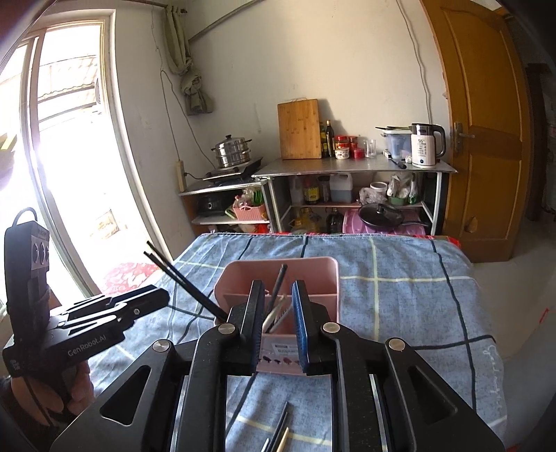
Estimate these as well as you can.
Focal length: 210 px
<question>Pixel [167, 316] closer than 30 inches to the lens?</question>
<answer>yep</answer>
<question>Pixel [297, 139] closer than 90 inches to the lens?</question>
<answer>yep</answer>
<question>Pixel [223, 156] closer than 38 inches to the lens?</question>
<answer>nope</answer>
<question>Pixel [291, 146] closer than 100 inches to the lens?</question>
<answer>yep</answer>
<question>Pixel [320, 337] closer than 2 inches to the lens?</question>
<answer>nope</answer>
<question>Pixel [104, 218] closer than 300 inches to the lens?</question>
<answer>yep</answer>
